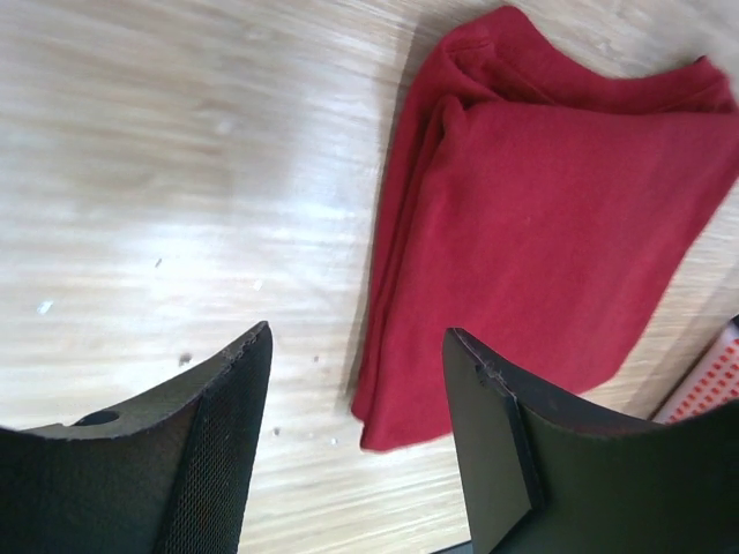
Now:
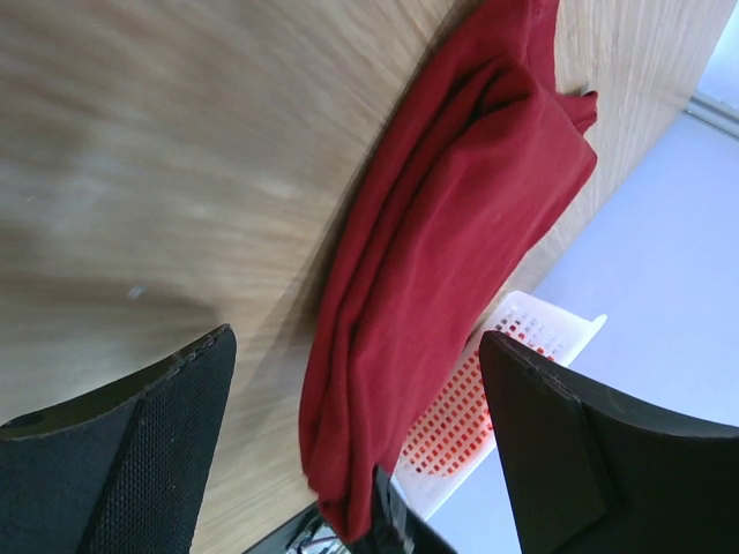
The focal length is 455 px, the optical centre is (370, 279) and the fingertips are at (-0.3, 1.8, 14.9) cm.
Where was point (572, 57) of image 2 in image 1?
[647, 27]
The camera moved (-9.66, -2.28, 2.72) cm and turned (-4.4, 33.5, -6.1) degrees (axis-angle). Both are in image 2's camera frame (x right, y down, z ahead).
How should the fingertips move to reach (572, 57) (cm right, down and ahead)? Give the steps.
Match in image 1: (647, 27)
Lens distortion: small
Without the rotation = (647, 27) rotated by (4.4, -33.5, 6.1) degrees = (380, 39)
Disparity in x = 380 − 572 = -192 px
Pixels from centre = 380 − 370 = 10 px
Depth = (focal length × move right − pixels from centre × move ahead) ÷ disparity = (455 × (-9.66) − 10 × 2.72) ÷ (-192) = (-4395.3 − 27.2) ÷ (-192) = -4422.5 ÷ (-192) = 23.0 cm
Right of the camera ≈ 10.4 cm
Down from the camera ≈ -11.5 cm
From the fingertips = (right, down, depth) − fingertips = (10.4, -11.5, 23.0) − (-0.3, 1.8, 14.9) = (10.7, -13.3, 8.1) cm
Between the fingers? no
